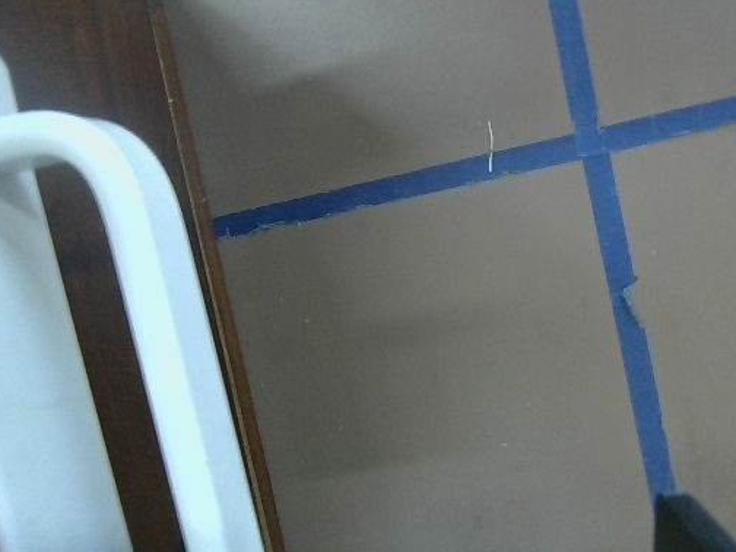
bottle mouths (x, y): Not visible
handle (x, y): x=140, y=352
camera range to the spot at x=323, y=358 (mm): 279
depth of the spot at x=609, y=399 (mm): 254
